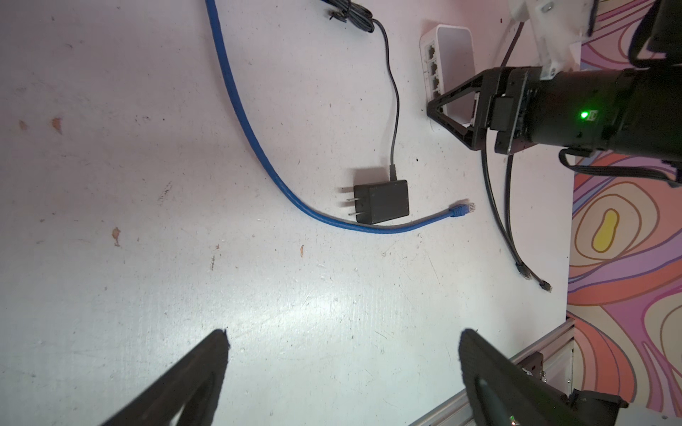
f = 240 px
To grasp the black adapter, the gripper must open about 3.4 cm.
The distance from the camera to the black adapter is 22.1 cm.
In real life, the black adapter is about 5.4 cm long.
